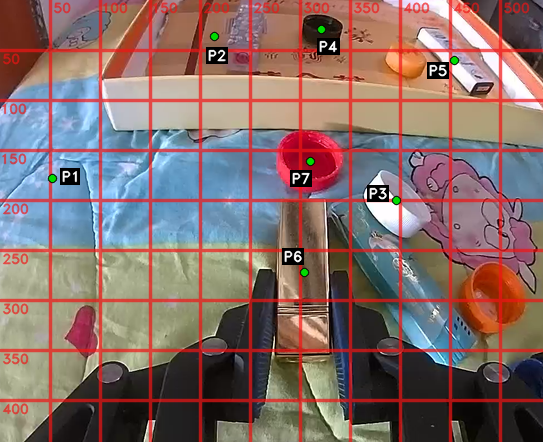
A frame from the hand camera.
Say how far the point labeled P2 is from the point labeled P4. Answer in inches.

3

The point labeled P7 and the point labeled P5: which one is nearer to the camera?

point labeled P7

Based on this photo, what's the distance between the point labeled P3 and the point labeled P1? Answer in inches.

6

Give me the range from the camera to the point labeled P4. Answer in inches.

9

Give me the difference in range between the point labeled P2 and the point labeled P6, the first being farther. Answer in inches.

4

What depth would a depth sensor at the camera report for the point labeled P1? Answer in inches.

6

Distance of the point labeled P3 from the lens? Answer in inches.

5

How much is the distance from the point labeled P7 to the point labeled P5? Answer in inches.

7

